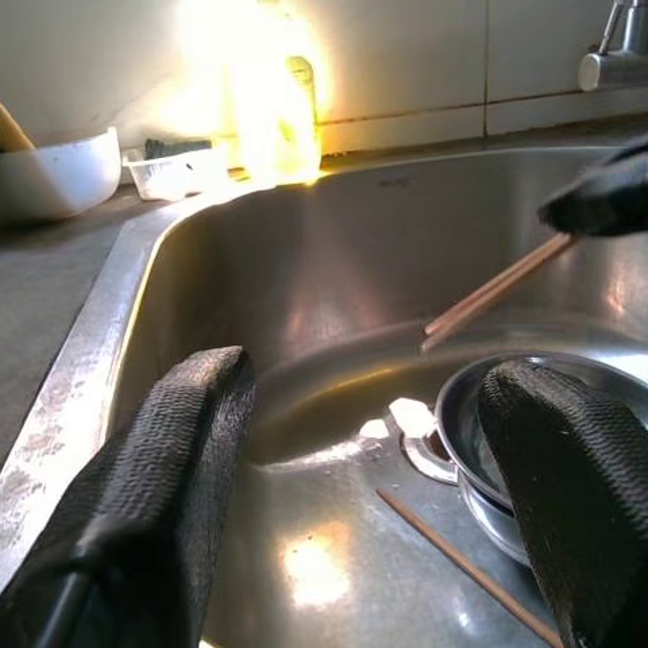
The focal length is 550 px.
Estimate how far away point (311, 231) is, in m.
0.498
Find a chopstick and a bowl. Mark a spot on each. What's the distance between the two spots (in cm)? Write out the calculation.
Chopstick: at (405, 513), depth ≈ 38.7 cm
Bowl: at (49, 182), depth ≈ 40.0 cm
Offset in the image plane ≈ 34.8 cm
Depth offset = 40.0 - 38.7 = 1.3 cm
Total distance = √(offset in the image plane² + depth offset²) = √(34.8² + 1.3²) = 34.8 cm
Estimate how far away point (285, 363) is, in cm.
50.7
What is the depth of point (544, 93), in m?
0.562
